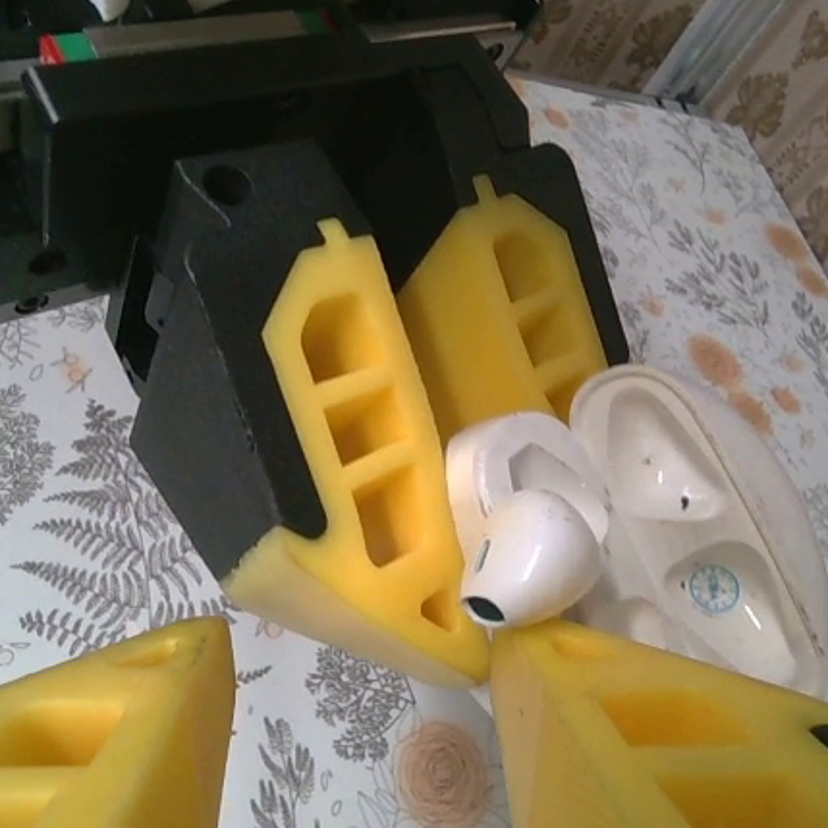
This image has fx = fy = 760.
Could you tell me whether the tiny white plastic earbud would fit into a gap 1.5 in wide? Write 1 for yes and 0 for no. 1
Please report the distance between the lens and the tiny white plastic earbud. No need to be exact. 3 in
